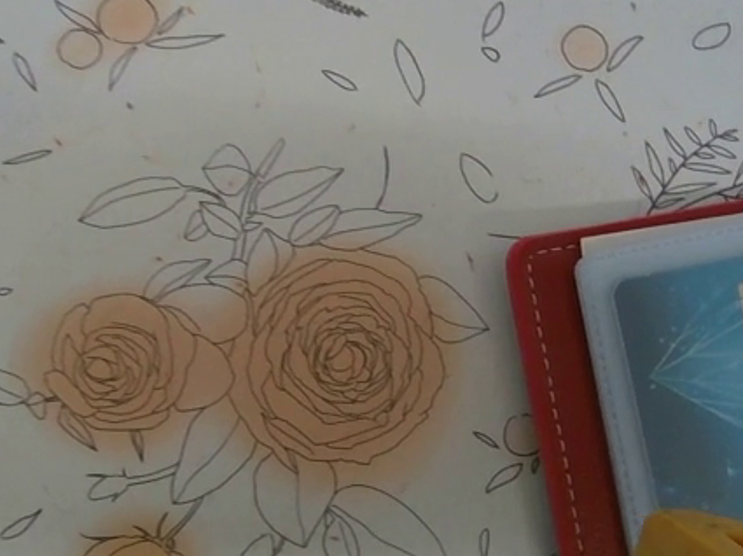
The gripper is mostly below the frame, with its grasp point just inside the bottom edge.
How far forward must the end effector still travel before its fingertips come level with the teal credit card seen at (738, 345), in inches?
approximately 1.5 inches
